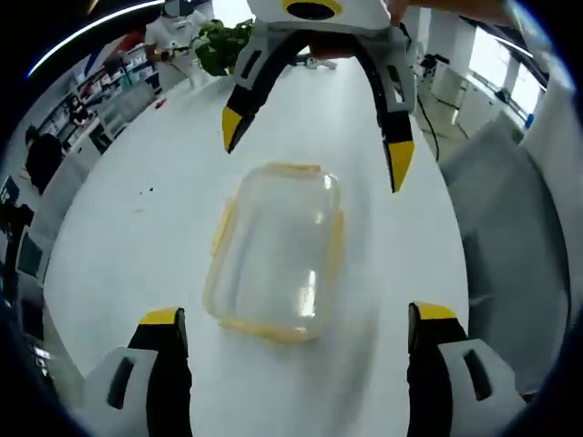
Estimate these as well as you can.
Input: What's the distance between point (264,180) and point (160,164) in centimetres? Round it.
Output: 28cm
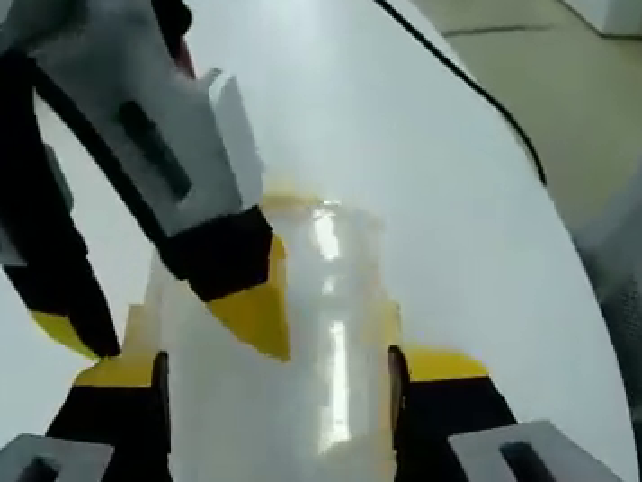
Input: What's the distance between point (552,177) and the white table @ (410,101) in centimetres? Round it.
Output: 122cm
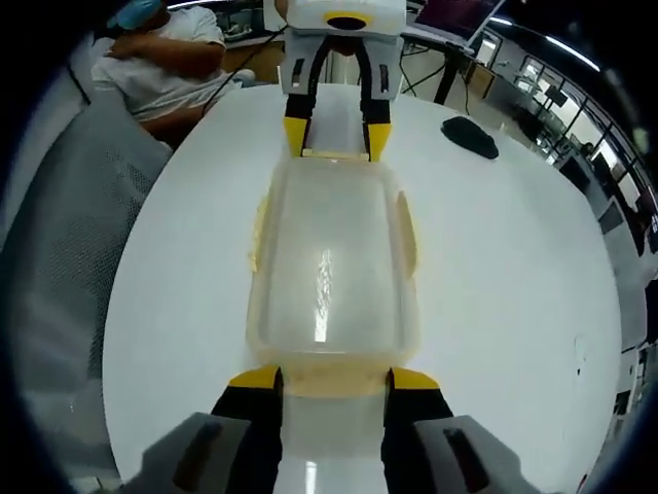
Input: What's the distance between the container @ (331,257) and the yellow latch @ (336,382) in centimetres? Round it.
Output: 9cm
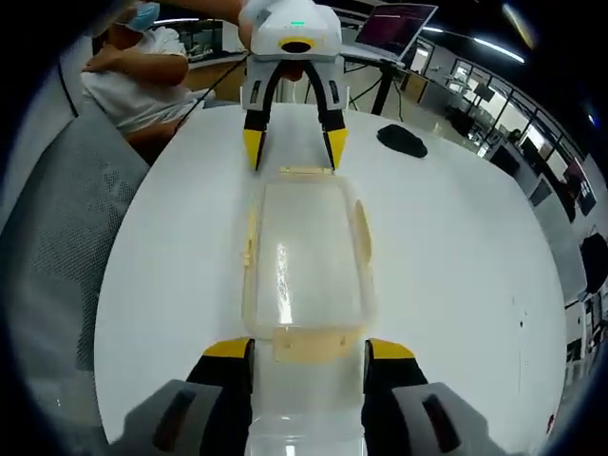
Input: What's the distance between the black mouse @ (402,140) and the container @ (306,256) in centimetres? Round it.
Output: 29cm
